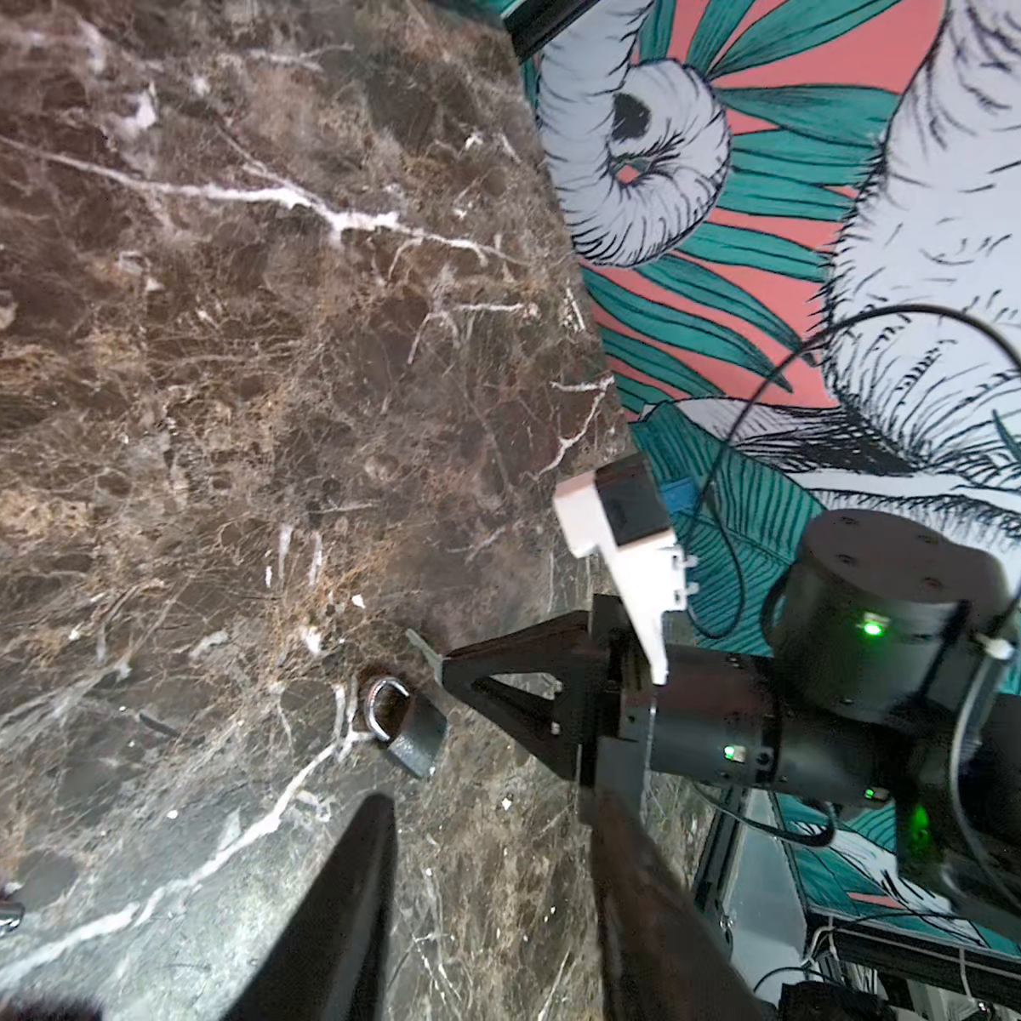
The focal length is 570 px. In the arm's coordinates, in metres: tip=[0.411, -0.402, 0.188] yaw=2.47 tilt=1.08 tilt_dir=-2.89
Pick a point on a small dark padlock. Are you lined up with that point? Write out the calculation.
Small dark padlock: pixel (403, 717)
Going straight down, the gripper lands at: (112, 757)
Error right in the image ≈ 0.124 m
Error up in the image ≈ 0.009 m
Image right, in the arm's axes = (cos(yaw), sin(yaw)) = (cos(2.47), sin(2.47)) = (-0.783, 0.622)
Image up, in the arm's axes = (-sin(yaw), cos(yaw)) = (-0.622, -0.783)
Move = error right × image right + error up × image up = 0.124 × (-0.783, 0.622) + 0.009 × (-0.622, -0.783) = (-0.103, 0.070) m
Target = tip + move = (0.411, -0.402) + (-0.103, 0.070) = (0.308, -0.332) m
Length of the move = √((-0.103)² + 0.070²) = 0.125 m
Lined up (within 0.02 m)? 0.125 ≥ 0.02, so no
